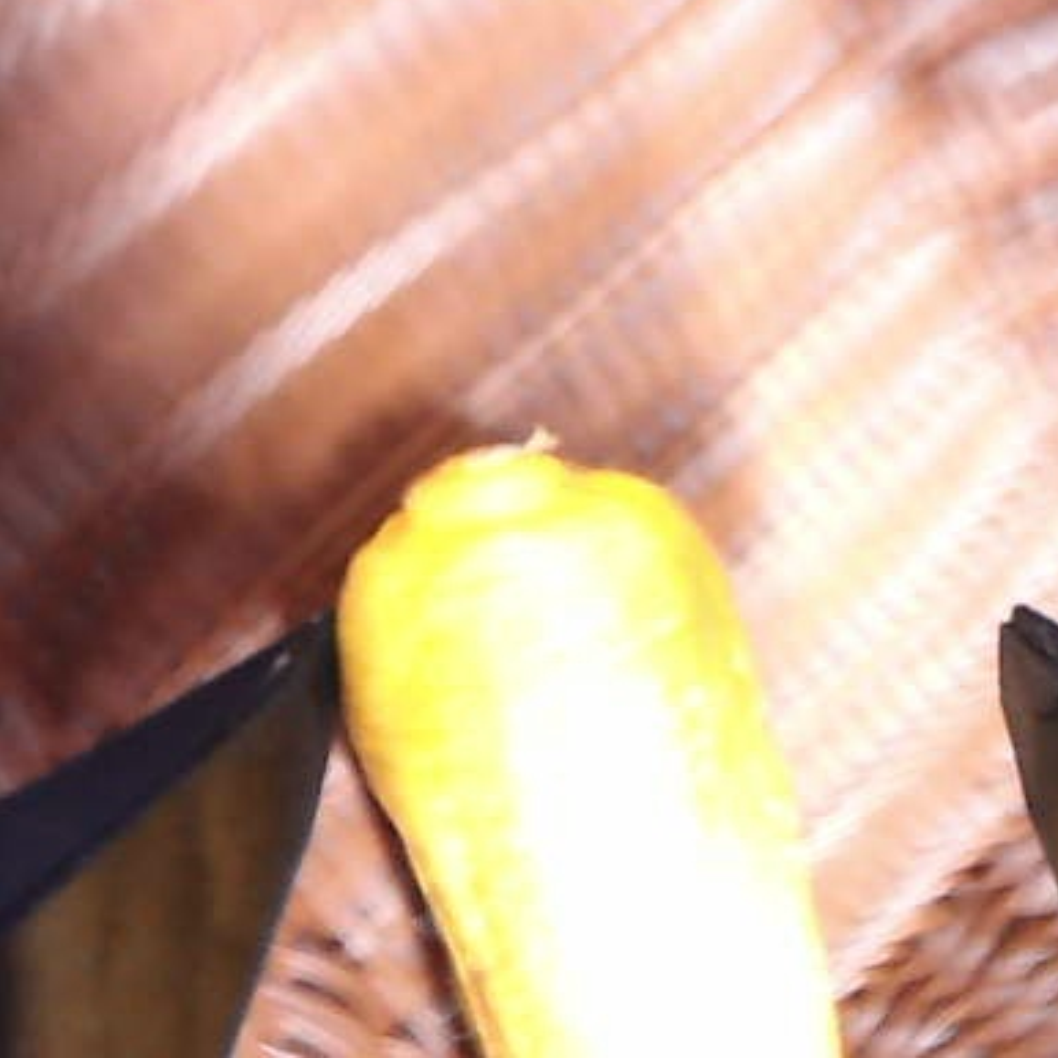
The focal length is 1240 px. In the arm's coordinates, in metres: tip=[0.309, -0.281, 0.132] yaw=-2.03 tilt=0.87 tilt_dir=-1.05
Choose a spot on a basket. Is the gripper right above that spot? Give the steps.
Basket: pixel (289, 119)
Spot straight below the gripper: (672, 653)
Offset right in the picture: about -0.041 m
Offset up in the picture: about 0.062 m
Picture right, in the arm's axes = (cos(yaw), sin(yaw)) = (cos(-2.03), sin(-2.03)) = (-0.443, -0.896)
Picture up, in the arm's axes = (-sin(yaw), cos(yaw)) = (0.896, -0.443)
Move = offset right * picture right + offset up * picture up = -0.041 * (-0.443, -0.896) + 0.062 * (0.896, -0.443) = (0.074, 0.009) m
Target = tip + move = (0.309, -0.281) + (0.074, 0.009) = (0.383, -0.272) m
Length of the move = sqrt(0.074^2 + 0.009^2) = 0.075 m
Lined up (within 0.02 m)? 0.075 >= 0.02, so no
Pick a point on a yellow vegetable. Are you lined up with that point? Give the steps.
Yellow vegetable: pixel (571, 757)
Spot straight below the gripper: (672, 653)
Offset right in the picture: about -0.011 m
Offset up in the picture: about -0.011 m
Picture right, in the arm's axes = (cos(yaw), sin(yaw)) = (cos(-2.03), sin(-2.03)) = (-0.443, -0.896)
Picture up, in the arm's axes = (-sin(yaw), cos(yaw)) = (0.896, -0.443)
Move = offset right * picture right + offset up * picture up = -0.011 * (-0.443, -0.896) + (-0.011) * (0.896, -0.443) = (-0.005, 0.015) m
Target = tip + move = (0.309, -0.281) + (-0.005, 0.015) = (0.304, -0.266) m
Length of the move = sqrt((-0.005)^2 + 0.015^2) = 0.016 m
Lined up (within 0.02 m)? 0.016 < 0.02, so yes
